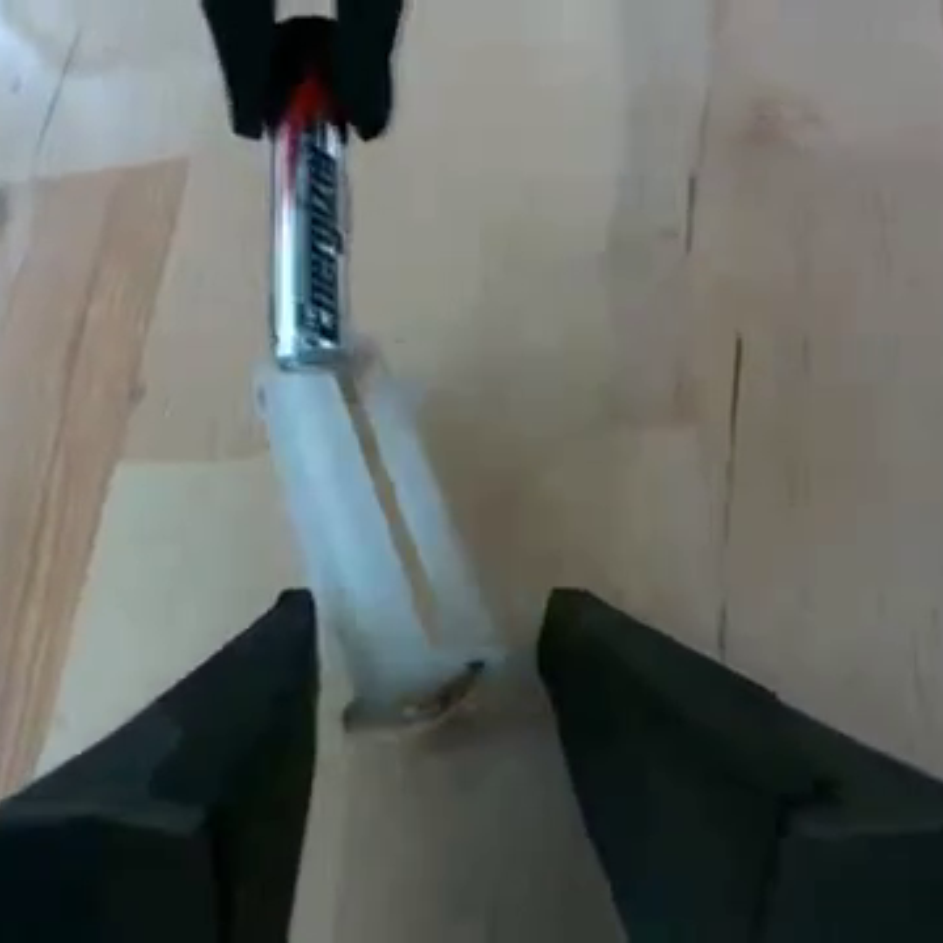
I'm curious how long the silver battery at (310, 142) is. 3cm.
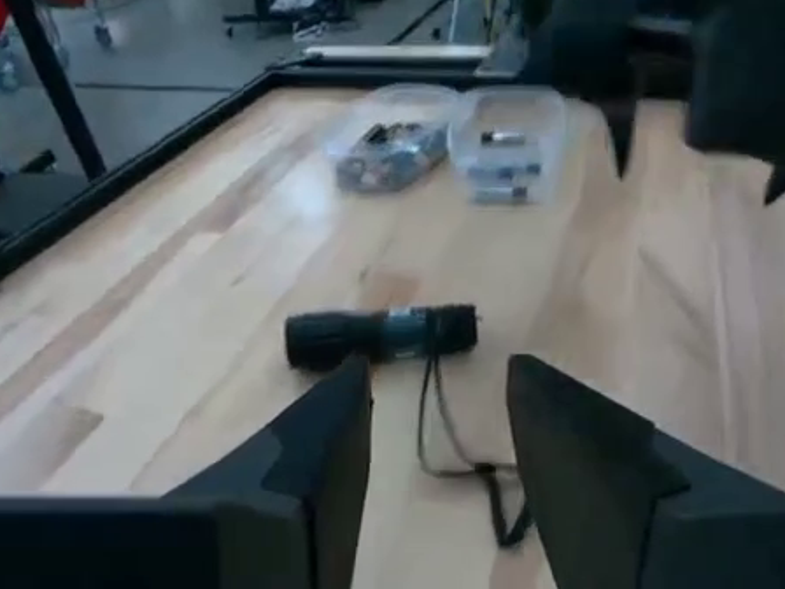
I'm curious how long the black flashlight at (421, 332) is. 11cm.
